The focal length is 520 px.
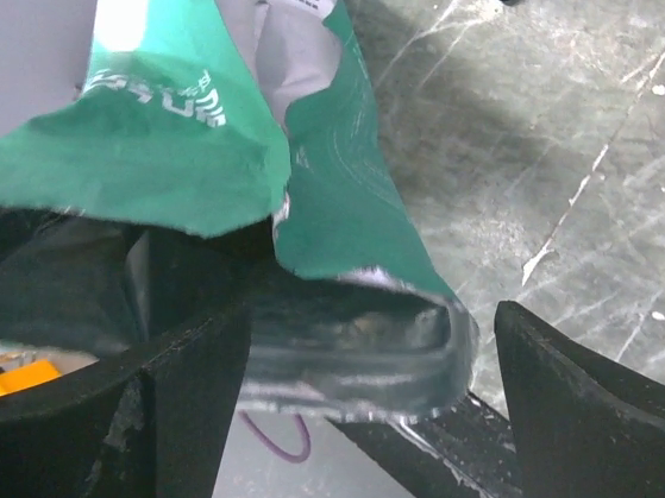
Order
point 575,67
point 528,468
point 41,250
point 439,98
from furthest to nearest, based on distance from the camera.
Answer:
point 439,98
point 575,67
point 41,250
point 528,468

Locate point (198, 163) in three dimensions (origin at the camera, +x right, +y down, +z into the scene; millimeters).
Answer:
(-35, -22, 139)

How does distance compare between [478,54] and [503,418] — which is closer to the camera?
[478,54]

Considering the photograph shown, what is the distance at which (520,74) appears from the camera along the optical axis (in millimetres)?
339

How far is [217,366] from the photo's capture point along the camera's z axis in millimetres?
126

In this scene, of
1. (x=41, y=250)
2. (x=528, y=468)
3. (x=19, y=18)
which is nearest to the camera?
(x=528, y=468)

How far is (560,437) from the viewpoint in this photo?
8.8 cm

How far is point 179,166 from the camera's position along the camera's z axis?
5.39 inches

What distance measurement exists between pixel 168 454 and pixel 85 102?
95 mm

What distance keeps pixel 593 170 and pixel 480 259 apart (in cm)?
10.3

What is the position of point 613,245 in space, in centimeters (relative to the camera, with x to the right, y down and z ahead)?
(18.5, -0.2, 32.2)

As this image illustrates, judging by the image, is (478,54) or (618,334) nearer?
(618,334)

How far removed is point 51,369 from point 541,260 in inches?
28.27

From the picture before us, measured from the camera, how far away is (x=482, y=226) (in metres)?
0.375

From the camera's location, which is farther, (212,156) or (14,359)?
(14,359)

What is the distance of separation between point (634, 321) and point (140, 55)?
321 millimetres

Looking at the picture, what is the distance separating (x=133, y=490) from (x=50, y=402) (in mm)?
21

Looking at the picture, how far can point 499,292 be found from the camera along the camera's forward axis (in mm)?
376

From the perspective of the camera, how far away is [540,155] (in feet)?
1.116

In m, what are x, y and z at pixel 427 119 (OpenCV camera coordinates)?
(0.073, -0.098, 0.386)

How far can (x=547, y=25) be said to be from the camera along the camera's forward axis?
1.060ft

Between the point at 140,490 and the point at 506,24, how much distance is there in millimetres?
349

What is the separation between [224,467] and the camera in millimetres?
601
